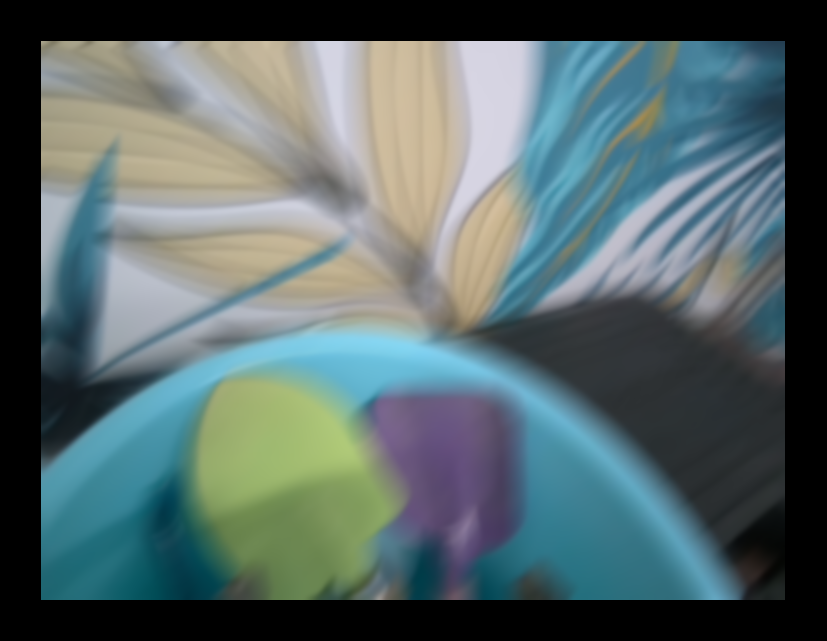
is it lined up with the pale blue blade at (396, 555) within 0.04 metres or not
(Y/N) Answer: N.
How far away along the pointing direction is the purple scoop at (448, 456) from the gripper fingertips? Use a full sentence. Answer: For the fingertips to be even with the purple scoop at (448, 456), the arm must advance 0.088 metres.
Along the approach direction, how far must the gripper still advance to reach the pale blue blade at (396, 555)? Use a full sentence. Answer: In the pointing direction, the distance still to close between the jaws and the pale blue blade at (396, 555) is 0.083 metres.
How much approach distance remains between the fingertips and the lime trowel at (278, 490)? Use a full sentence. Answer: The forward offset of the lime trowel at (278, 490) from the gripper's fingertips along the gripper's axis is 0.047 metres.
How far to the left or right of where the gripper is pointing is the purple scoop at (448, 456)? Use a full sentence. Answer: The sideways correction needed to align the end effector with the purple scoop at (448, 456) is 0.032 metres to the right.
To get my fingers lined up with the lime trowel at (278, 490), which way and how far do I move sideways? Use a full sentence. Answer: I need to move sideways to line up with the lime trowel at (278, 490), and the move is 0.041 metres to the left.
